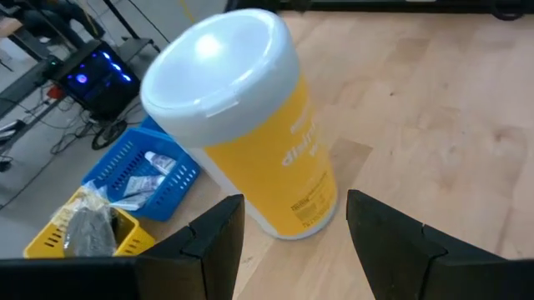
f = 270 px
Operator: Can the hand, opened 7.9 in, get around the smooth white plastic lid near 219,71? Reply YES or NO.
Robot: YES
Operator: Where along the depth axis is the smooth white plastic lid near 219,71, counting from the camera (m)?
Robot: 0.151 m
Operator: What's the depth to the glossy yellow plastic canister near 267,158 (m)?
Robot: 0.185 m
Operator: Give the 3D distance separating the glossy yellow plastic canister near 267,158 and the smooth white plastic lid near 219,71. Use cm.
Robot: 6.6 cm
